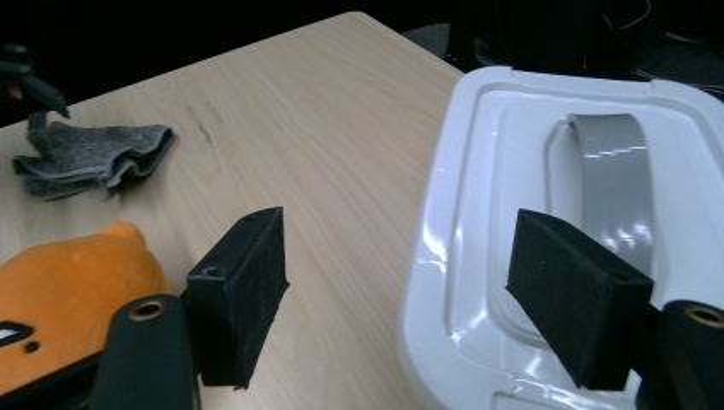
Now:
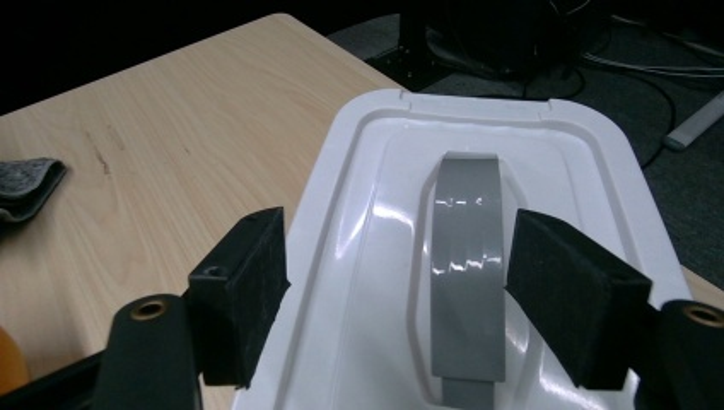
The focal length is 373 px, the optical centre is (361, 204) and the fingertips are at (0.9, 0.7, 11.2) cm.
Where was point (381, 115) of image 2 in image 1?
[495, 87]
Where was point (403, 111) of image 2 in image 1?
[515, 85]
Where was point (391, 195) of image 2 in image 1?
[514, 157]
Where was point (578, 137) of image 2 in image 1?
[683, 113]
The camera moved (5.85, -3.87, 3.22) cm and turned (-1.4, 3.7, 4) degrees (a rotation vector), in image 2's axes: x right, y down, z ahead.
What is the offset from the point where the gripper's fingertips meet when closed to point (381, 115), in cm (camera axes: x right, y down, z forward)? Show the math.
Match in image 1: (495, 87)
Lens distortion: small
Without the rotation = (495, 87) rotated by (1.4, -3.7, -4) degrees = (461, 71)
Disparity in x = 461 − 381 = 80 px
Pixels from centre = 461 − 361 = 100 px
Depth = (focal length × move right − pixels from centre × move ahead) ÷ disparity = (373 × 5.85 − 100 × 3.22) ÷ 80 = (2182.05 − 322) ÷ 80 = 1860.05 ÷ 80 = 23.3 cm
Right of the camera = (x − centre x) × depth ÷ focal length = (381 − 361) × 23.3 ÷ 373 = 1.2 cm
Down from the camera = (y − centre y) × depth ÷ focal length = (115 − 204) × 23.3 ÷ 373 = -5.6 cm
From the fingertips = (right, down, depth) − fingertips = (1.2, -5.6, 23.3) − (0.9, 0.7, 11.2) = (0.3, -6.3, 12.1) cm
If I closed now, would that point be between the fingertips? no
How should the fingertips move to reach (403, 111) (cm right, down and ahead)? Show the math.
Match in image 1: (515, 85)
Lens distortion: small
Without the rotation = (515, 85) rotated by (1.4, -3.7, -4) degrees = (480, 68)
Disparity in x = 480 − 403 = 77 px
Pixels from centre = 480 − 361 = 119 px
Depth = (focal length × move right − pixels from centre × move ahead) ÷ disparity = (373 × 5.85 − 119 × 3.22) ÷ 77 = (2182.05 − 383.18) ÷ 77 = 1798.87 ÷ 77 = 23.4 cm
Right of the camera = (x − centre x) × depth ÷ focal length = (403 − 361) × 23.4 ÷ 373 = 2.6 cm
Down from the camera = (y − centre y) × depth ÷ focal length = (111 − 204) × 23.4 ÷ 373 = -5.8 cm
From the fingertips = (right, down, depth) − fingertips = (2.6, -5.8, 23.4) − (0.9, 0.7, 11.2) = (1.7, -6.5, 12.2) cm
If I closed now, would that point be between the fingertips? no
